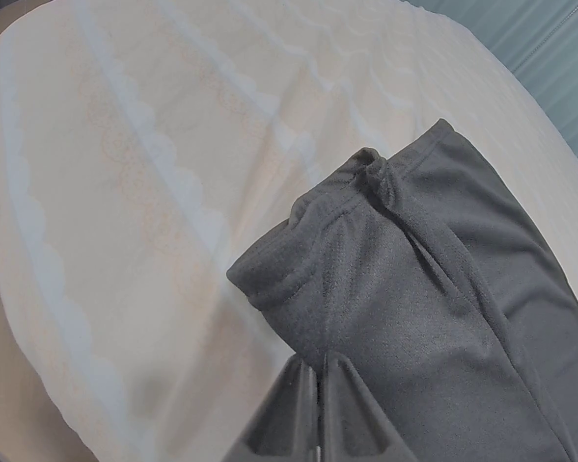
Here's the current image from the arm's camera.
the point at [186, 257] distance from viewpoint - 11.4 centimeters
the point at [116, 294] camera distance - 9.9 centimeters
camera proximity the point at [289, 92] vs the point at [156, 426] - the point at [156, 426]
